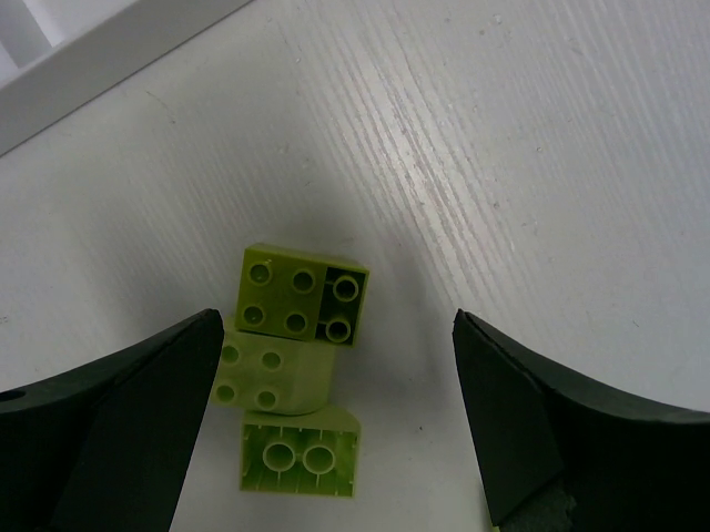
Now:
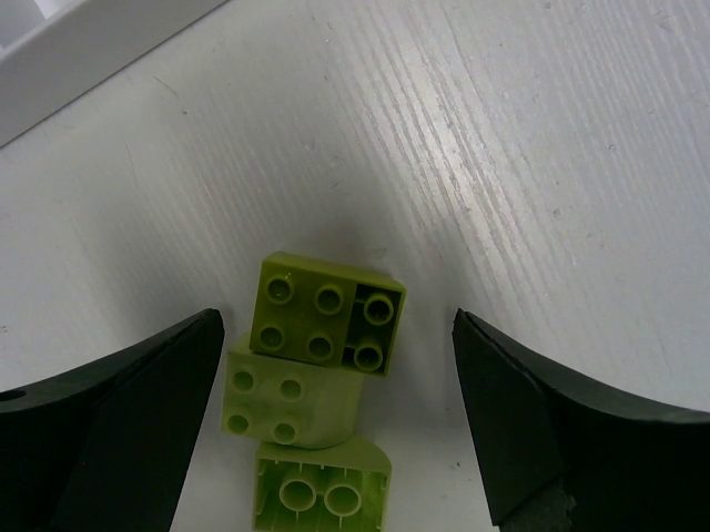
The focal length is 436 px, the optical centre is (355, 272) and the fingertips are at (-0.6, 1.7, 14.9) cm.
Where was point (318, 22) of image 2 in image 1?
[290, 45]
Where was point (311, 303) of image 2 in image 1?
[288, 284]
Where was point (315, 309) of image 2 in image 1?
[291, 290]
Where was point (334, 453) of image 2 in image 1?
[310, 418]
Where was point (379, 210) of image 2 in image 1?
[346, 204]
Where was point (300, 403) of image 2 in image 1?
[279, 373]
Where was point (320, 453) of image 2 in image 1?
[298, 418]
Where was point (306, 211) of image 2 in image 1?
[282, 206]
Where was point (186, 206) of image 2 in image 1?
[176, 205]
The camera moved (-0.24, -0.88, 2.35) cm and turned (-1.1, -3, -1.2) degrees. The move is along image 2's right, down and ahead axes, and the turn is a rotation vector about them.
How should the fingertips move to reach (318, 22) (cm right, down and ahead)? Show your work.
Same point in image 1: (290, 45)
Lens distortion: small
Without the rotation = (290, 45) rotated by (1.1, 3, 1.2) degrees = (317, 35)
Shift in y = 35 - 22 = 13 px
Pixels from centre = 35 - 272 = -237 px
Depth = (focal length · move down - pixels from centre · move ahead) / shift = (436 · (-0.88) - (-237) · 2.35) / 13 = (-383.68 - (-556.95)) / 13 = 173.27 / 13 = 13.3 cm
Right of the camera = (x - centre x) · depth / focal length = (318 - 355) · 13.3 / 436 = -1.1 cm
Down from the camera = (y - centre y) · depth / focal length = (22 - 272) · 13.3 / 436 = -7.6 cm
From the fingertips = (right, down, depth) - fingertips = (-1.1, -7.6, 13.3) - (-0.6, 1.7, 14.9) = (-0.5, -9.3, -1.6) cm
Would closing now pinch that exact spot? no
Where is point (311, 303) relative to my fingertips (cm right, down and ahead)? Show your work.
Same point in image 1: (288, 284)
Lens distortion: small
Without the rotation = (288, 284) rotated by (1.1, 3, 1.2) degrees = (311, 274)
Shift in y = 274 - 303 = -29 px
Pixels from centre = 274 - 272 = 2 px
Depth = (focal length · move down - pixels from centre · move ahead) / shift = (436 · (-0.88) - 2 · 2.35) / (-29) = (-383.68 - 4.7) / (-29) = -388.38 / (-29) = 13.4 cm
Right of the camera = (x - centre x) · depth / focal length = (311 - 355) · 13.4 / 436 = -1.4 cm
Down from the camera = (y - centre y) · depth / focal length = (303 - 272) · 13.4 / 436 = 1.0 cm
From the fingertips = (right, down, depth) - fingertips = (-1.4, 1.0, 13.4) - (-0.6, 1.7, 14.9) = (-0.8, -0.7, -1.5) cm
Would closing now pinch that exact spot? maybe
